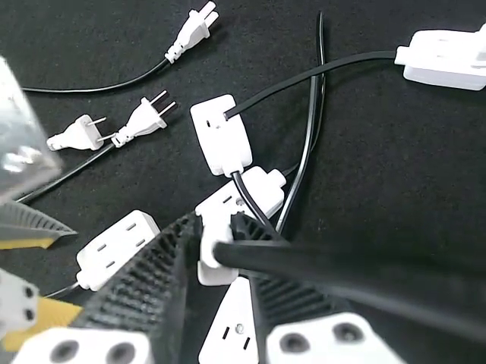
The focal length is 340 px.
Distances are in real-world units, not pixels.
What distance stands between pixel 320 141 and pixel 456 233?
95 mm

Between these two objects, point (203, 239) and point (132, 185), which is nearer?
point (203, 239)

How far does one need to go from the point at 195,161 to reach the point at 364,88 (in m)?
0.126

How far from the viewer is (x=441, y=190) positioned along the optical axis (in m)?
0.206

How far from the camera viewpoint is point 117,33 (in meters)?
0.286

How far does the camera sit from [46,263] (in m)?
0.230

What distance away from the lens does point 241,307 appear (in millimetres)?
187

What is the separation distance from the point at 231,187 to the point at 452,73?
15.3 centimetres

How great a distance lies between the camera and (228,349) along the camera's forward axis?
7.22 inches

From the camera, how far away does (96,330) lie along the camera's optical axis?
79mm

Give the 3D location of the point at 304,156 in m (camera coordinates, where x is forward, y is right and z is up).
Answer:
(0.215, 0.041, 0.013)

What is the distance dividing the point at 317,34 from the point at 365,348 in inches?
9.06

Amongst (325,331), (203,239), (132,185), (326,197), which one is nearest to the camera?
(325,331)

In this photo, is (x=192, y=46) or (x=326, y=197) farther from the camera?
(x=192, y=46)

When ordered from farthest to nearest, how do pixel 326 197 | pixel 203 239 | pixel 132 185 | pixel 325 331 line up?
pixel 132 185 > pixel 326 197 > pixel 203 239 > pixel 325 331

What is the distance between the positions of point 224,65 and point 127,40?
8.7 cm

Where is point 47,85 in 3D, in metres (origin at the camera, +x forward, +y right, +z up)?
(0.280, -0.154, 0.074)

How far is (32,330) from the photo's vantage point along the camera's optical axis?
0.144m

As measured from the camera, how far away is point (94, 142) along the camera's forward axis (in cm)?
24.3

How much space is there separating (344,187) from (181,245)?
0.134 meters

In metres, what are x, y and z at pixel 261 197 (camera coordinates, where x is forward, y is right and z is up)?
(0.202, 0.014, -0.012)

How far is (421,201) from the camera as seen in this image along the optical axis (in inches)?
8.11

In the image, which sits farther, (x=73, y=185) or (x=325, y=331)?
(x=73, y=185)
